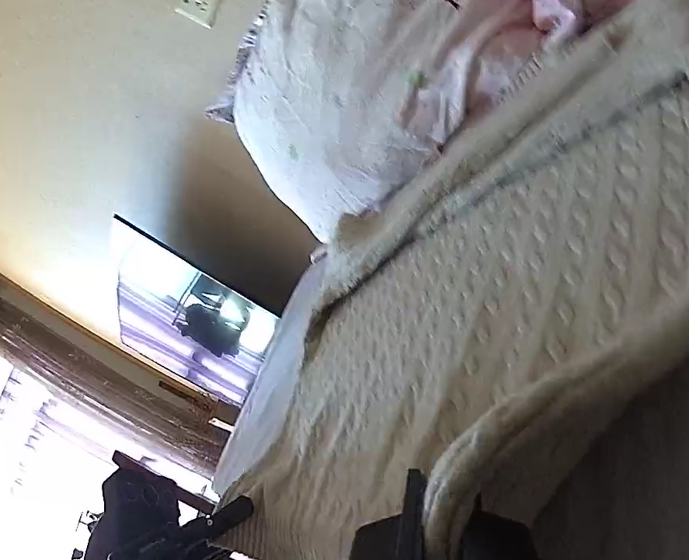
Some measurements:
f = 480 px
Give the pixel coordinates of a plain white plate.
plain white plate not visible
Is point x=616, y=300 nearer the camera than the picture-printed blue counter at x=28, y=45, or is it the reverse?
picture-printed blue counter not visible
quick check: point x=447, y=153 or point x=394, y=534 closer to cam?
point x=394, y=534
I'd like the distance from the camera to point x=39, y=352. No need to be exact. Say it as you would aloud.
three hundred twenty-four centimetres
